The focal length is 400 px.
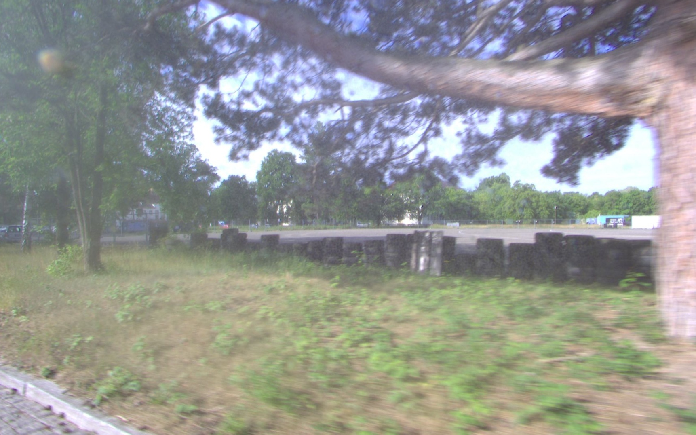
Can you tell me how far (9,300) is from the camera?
6351 millimetres

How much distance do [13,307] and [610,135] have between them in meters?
12.2

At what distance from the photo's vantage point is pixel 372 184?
30.0ft

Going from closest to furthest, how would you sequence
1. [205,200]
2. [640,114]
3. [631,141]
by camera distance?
[640,114], [631,141], [205,200]

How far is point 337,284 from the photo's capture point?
7710 millimetres

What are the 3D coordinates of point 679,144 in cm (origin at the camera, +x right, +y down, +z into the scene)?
(281, -60, 335)

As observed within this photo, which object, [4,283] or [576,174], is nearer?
[4,283]

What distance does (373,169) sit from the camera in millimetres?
9599

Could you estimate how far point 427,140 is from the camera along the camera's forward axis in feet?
30.1

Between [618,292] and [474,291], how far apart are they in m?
2.75

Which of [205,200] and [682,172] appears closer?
[682,172]

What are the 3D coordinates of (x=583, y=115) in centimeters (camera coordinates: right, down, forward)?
(253, -105, 425)

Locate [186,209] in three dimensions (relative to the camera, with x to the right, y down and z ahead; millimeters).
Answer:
(-5819, -274, 14323)

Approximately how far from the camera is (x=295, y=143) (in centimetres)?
1006

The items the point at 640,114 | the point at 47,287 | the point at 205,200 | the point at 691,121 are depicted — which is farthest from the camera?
the point at 205,200

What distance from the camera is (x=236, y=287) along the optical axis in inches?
292

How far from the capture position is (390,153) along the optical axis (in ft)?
30.7

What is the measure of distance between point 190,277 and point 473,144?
7179 millimetres

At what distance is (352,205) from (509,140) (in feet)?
13.1

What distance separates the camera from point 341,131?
931cm

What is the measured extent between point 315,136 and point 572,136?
6.19 m

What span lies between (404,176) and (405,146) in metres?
1.95

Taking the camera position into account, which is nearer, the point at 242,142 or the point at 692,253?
the point at 692,253
